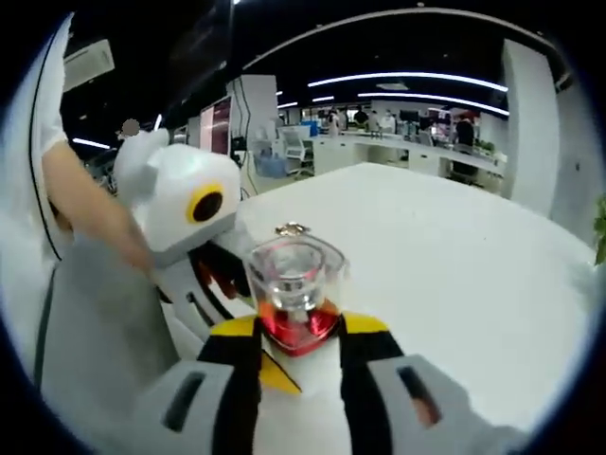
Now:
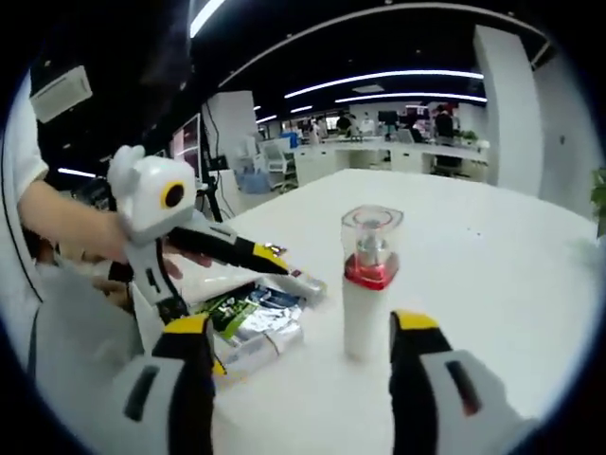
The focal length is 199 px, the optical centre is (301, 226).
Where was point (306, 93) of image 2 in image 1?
[329, 83]
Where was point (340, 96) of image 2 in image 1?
[363, 90]
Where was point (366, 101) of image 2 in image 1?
[389, 99]
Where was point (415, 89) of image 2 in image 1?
[438, 92]
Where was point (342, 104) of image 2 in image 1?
[364, 99]
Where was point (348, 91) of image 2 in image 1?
[372, 86]
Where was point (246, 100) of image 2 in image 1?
[269, 84]
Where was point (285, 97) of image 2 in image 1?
[308, 85]
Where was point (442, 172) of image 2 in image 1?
[458, 178]
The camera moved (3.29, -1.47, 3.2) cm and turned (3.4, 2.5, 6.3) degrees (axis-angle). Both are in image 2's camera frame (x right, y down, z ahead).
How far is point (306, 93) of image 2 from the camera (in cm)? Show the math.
In image 1: (329, 83)
Lens distortion: too large to triangulate
Estimated depth ~ 469.9 cm
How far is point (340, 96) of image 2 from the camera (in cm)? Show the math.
In image 1: (363, 90)
Lens distortion: too large to triangulate
Estimated depth ~ 467.7 cm
